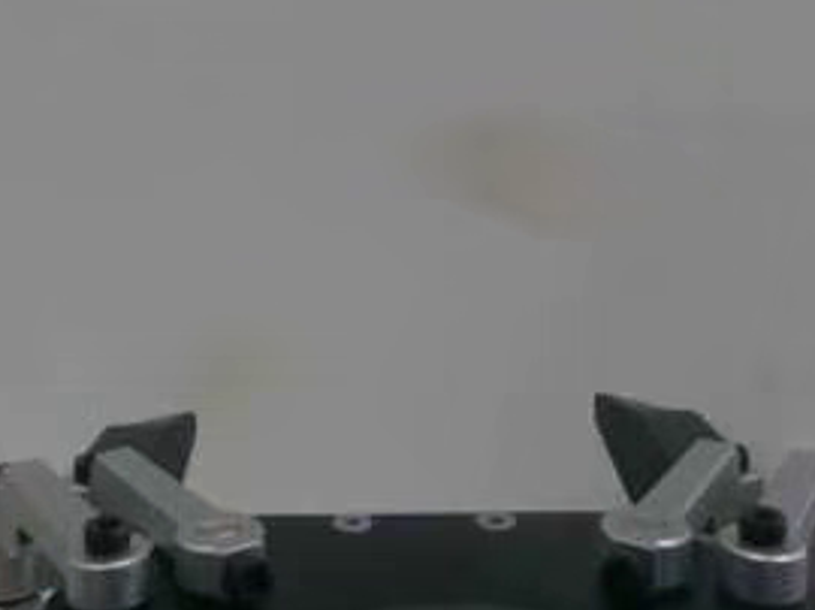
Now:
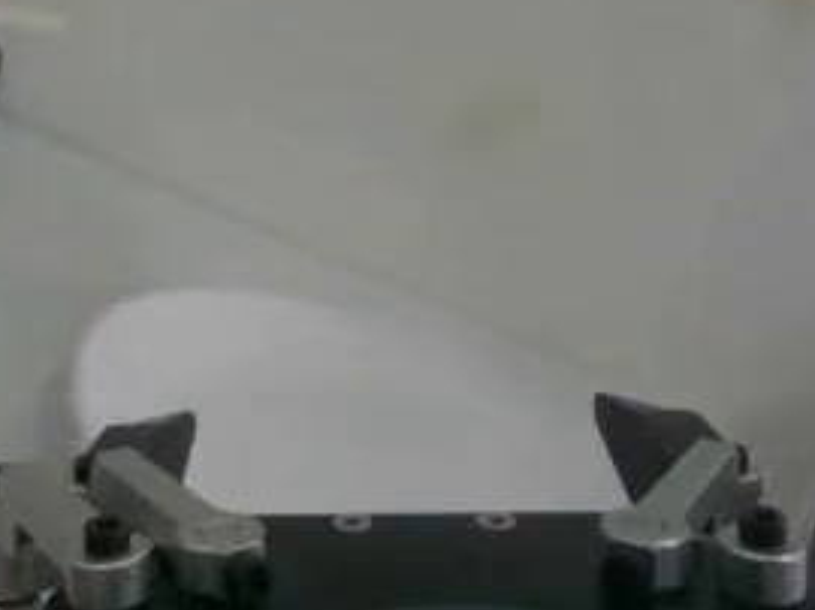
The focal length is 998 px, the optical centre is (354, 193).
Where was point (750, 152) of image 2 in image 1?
[495, 356]
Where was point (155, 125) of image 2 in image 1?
out of view
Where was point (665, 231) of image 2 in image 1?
[428, 458]
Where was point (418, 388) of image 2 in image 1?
out of view
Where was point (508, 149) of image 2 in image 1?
[240, 409]
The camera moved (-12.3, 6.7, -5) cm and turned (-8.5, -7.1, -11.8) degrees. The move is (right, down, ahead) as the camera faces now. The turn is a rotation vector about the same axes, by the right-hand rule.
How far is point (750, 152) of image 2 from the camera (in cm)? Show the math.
Same point in image 1: (495, 356)
Lens distortion: small
Corrected for the turn = (495, 356) rotated by (8.5, 7.1, 11.8) degrees = (598, 248)
Disparity in x = 598 - 750 = -152 px
Pixels from centre = 598 - 354 = 244 px
Depth = (focal length * move right - pixels from centre * move ahead) / disparity = (998 * (-12.3) - 244 * (-5)) / (-152) = (-12275.4 - (-1220)) / (-152) = -11055.4 / (-152) = 72.7 cm
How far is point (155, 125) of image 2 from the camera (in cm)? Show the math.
Same point in image 1: out of view, so can't triangulate
Estimated depth: about 73.6 cm
